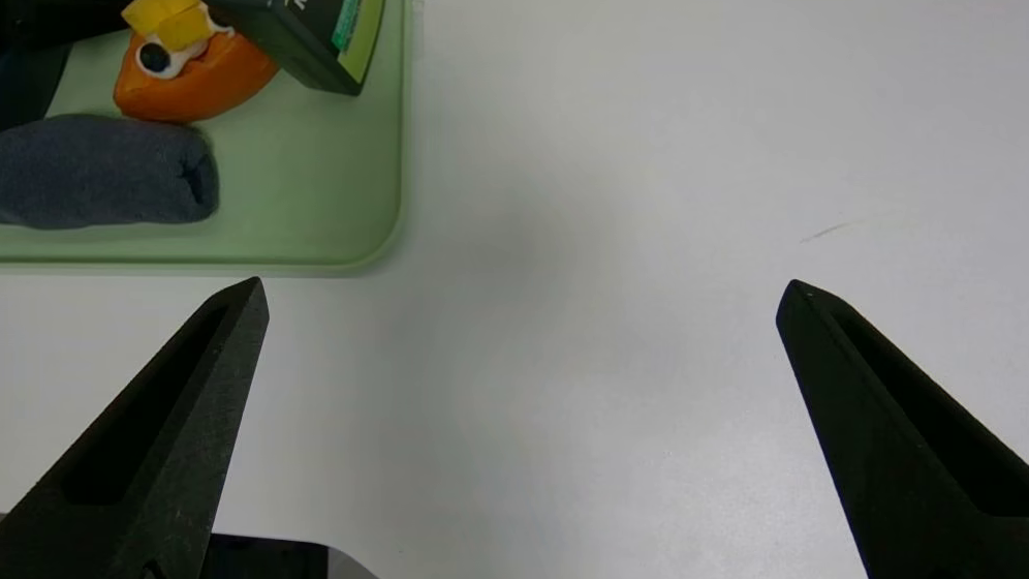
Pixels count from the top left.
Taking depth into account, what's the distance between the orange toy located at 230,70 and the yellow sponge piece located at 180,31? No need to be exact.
3 centimeters

